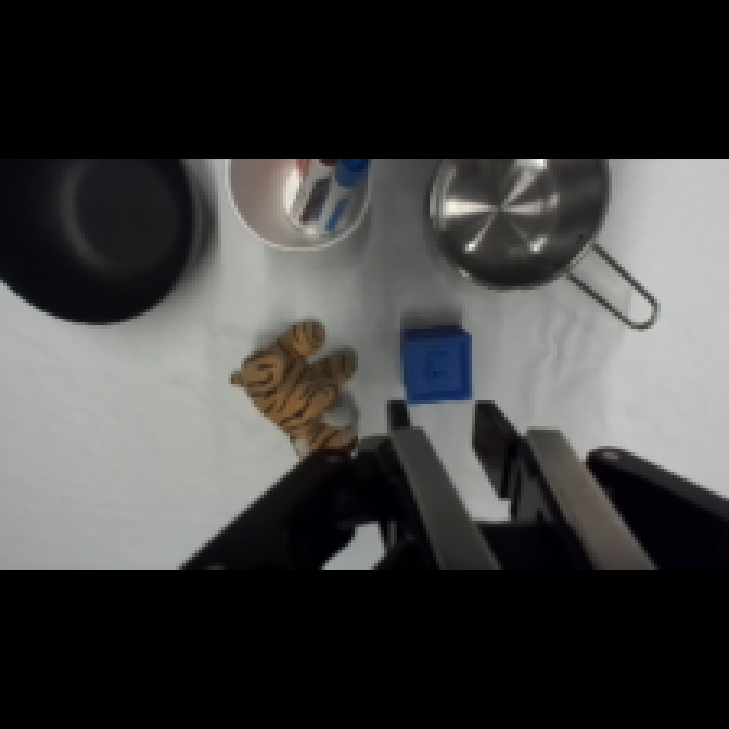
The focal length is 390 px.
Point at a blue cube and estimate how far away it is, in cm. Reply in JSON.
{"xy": [437, 359], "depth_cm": 33.1}
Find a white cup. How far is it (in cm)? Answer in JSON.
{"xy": [297, 200], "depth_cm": 31.4}
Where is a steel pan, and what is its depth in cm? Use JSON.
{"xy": [519, 216], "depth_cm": 34.8}
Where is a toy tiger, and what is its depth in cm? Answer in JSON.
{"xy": [301, 388], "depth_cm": 33.5}
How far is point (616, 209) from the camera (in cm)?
34.7
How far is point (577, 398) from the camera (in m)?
0.39
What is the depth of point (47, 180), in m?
0.34
